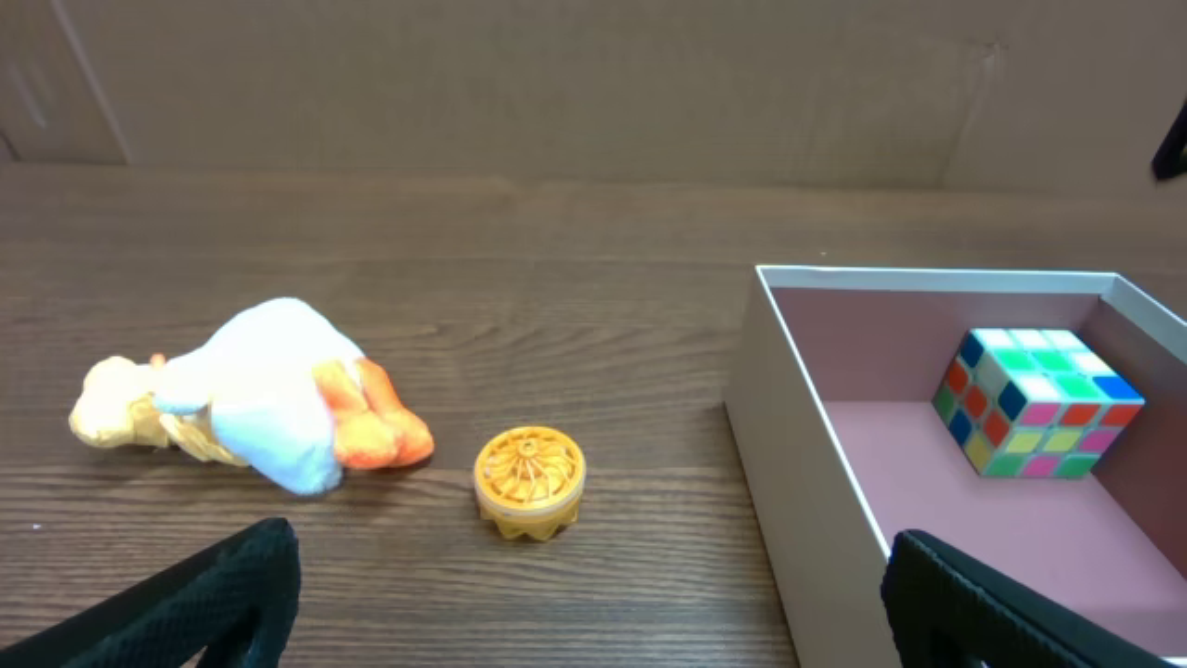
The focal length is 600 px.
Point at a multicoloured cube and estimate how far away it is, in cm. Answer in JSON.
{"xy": [1035, 405], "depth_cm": 28.0}
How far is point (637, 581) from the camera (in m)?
0.259
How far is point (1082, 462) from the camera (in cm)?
30.6
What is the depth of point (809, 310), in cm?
30.6
